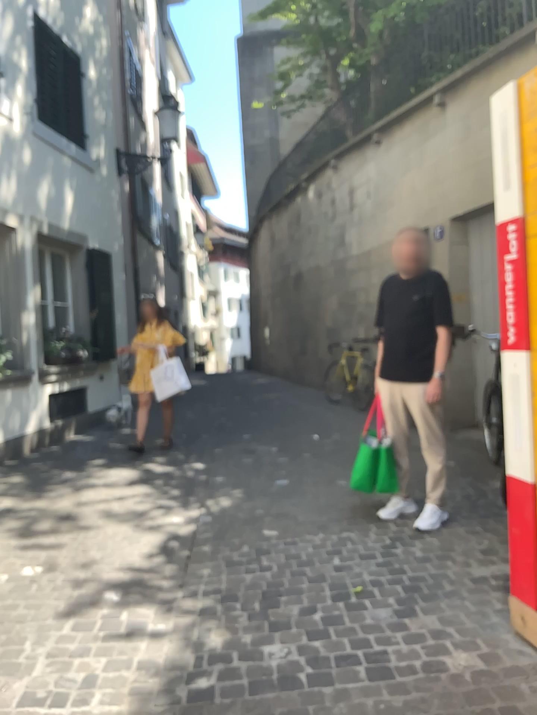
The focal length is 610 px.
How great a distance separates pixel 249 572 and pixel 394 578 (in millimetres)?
759

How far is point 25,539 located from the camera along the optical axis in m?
3.86

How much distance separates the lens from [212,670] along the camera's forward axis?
234 centimetres

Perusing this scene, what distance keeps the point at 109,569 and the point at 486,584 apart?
78.1 inches

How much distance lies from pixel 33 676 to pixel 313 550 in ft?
5.36

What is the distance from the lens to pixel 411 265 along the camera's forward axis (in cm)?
379

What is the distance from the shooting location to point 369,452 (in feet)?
13.6

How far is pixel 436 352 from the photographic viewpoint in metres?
3.75

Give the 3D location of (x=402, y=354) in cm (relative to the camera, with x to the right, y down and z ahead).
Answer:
(82, 0, 375)

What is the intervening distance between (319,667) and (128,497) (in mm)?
2843

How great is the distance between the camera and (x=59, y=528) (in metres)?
4.08

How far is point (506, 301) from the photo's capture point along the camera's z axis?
232 centimetres

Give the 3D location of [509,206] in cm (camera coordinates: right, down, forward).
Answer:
(89, -56, 226)

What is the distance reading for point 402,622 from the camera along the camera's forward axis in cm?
259

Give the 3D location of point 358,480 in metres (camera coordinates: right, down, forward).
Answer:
(0.60, 0.84, 4.08)

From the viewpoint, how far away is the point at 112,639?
2.60 meters

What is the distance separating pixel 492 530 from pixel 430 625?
4.08 ft
